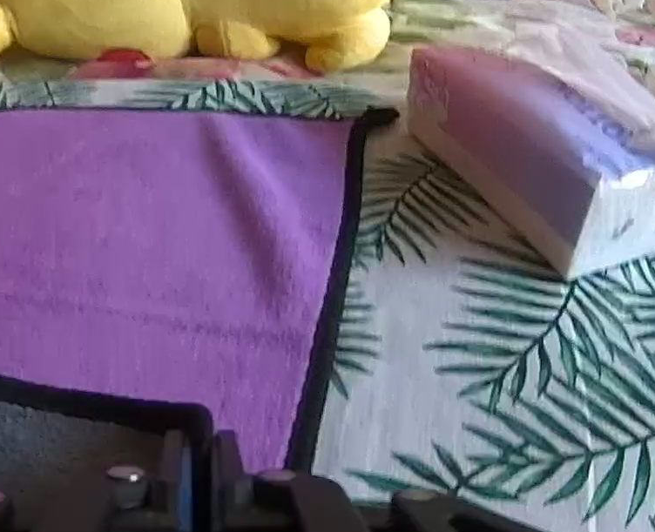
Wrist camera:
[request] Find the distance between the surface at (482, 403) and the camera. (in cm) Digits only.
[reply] 23.1
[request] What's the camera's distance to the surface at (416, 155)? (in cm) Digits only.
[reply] 37.3
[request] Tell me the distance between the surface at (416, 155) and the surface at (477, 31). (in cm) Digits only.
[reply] 30.1
